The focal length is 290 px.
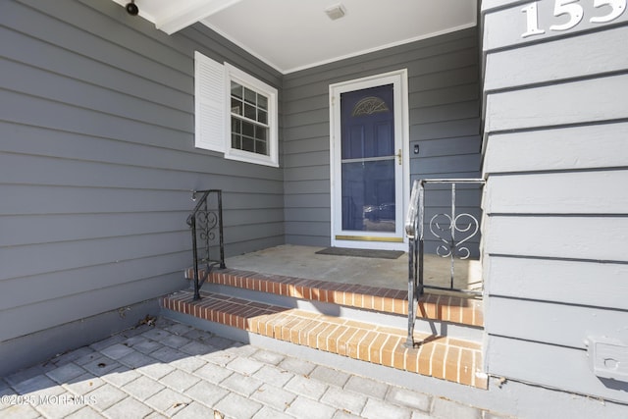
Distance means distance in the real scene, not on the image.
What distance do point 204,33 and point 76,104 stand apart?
61.6 inches

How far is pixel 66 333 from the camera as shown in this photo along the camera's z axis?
2043 mm

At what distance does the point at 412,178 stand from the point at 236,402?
9.36 ft

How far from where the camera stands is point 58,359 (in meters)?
1.95

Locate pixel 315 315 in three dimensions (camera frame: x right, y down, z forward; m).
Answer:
(0.01, 0.78, 2.15)

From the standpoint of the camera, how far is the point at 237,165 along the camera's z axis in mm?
3467

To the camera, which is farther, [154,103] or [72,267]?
[154,103]

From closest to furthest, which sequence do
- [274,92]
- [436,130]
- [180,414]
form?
[180,414] < [436,130] < [274,92]

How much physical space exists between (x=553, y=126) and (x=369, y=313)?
56.6 inches

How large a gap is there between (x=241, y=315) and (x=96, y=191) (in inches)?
56.5

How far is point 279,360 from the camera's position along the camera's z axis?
188cm

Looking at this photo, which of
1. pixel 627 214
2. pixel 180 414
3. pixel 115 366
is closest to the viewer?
pixel 627 214

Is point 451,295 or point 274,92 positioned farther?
point 274,92

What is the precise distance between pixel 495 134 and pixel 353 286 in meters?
1.36

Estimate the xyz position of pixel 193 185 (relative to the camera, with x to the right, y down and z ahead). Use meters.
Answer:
(-1.20, -0.24, 2.93)

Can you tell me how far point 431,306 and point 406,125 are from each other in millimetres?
2388

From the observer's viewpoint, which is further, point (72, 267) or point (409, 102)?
point (409, 102)

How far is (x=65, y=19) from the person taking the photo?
204 cm

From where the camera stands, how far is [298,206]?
4199 millimetres

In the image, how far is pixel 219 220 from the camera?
9.69ft

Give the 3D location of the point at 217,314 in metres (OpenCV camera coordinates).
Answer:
(-0.74, 0.81, 2.25)

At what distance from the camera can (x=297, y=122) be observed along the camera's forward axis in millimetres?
4180

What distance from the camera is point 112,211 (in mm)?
2295
